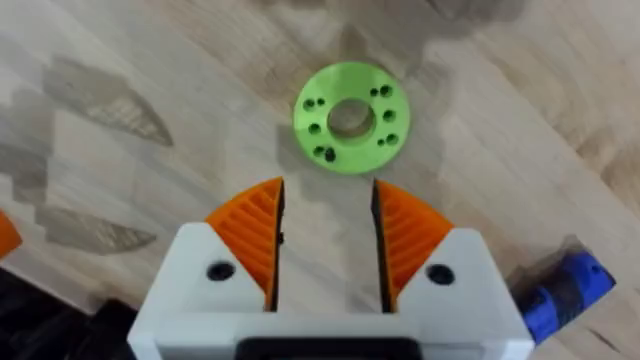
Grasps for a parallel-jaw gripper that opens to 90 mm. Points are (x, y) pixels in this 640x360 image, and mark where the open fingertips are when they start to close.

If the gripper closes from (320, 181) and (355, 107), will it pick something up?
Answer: Yes

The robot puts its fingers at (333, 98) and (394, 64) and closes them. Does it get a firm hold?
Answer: No

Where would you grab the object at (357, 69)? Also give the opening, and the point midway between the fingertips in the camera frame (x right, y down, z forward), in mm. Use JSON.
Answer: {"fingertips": [[354, 115], [419, 102]], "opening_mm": 51, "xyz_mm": [49, -52, 286]}

